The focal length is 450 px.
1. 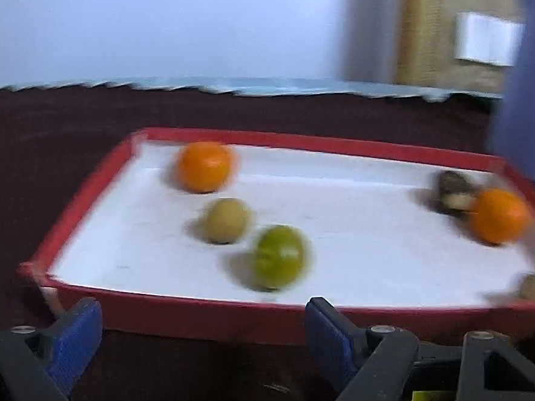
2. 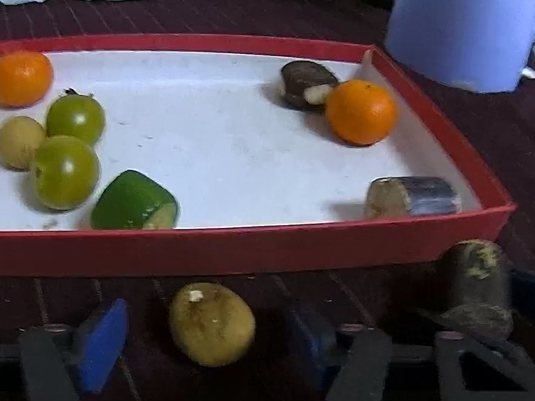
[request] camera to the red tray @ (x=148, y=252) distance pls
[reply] 164 millimetres
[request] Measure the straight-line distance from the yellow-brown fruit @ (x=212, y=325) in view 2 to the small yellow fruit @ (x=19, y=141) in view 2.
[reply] 146 millimetres
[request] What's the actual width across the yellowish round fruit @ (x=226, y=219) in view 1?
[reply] 31 millimetres
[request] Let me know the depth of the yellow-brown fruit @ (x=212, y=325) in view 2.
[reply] 141 millimetres
